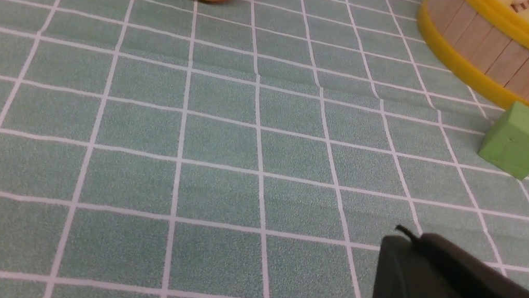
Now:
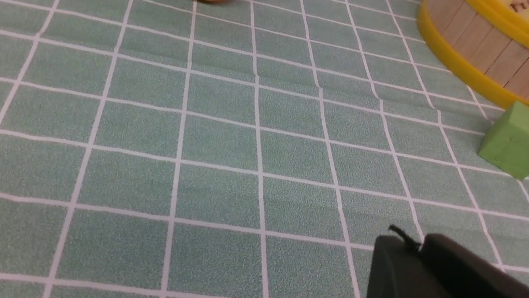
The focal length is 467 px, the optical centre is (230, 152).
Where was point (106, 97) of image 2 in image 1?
[107, 96]
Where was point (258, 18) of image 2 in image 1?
[258, 18]
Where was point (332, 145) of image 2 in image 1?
[332, 144]
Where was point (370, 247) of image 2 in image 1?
[373, 247]
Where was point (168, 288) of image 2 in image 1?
[169, 287]
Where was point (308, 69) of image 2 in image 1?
[308, 69]
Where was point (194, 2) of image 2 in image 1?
[195, 2]
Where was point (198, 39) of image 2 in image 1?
[199, 39]
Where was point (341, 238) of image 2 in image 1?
[342, 237]
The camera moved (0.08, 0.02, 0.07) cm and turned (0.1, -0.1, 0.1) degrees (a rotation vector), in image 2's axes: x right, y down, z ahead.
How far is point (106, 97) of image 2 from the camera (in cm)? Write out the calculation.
Same point in image 1: (107, 96)
Lens distortion: small
Without the rotation = (107, 96) rotated by (-0.1, 0.1, -0.1) degrees = (108, 97)
Shift in x = 108 - 106 = 2 px, too small to triangulate
Depth ≈ 27.6 cm
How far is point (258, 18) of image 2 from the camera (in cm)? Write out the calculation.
Same point in image 1: (258, 18)
Lens distortion: small
Without the rotation = (258, 18) rotated by (-0.1, 0.1, -0.1) degrees = (259, 19)
Shift in x = 259 - 258 = 1 px, too small to triangulate
Depth ≈ 38.4 cm
